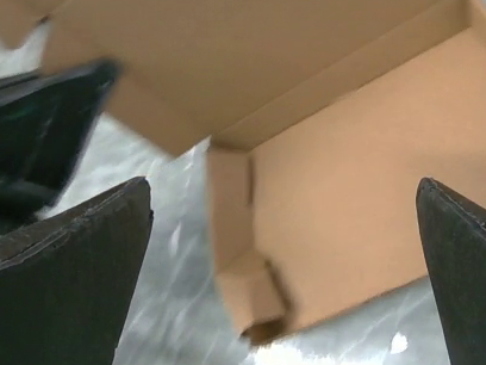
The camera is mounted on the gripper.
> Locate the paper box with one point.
(386, 159)
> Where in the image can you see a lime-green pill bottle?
no lime-green pill bottle in this image
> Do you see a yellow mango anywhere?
no
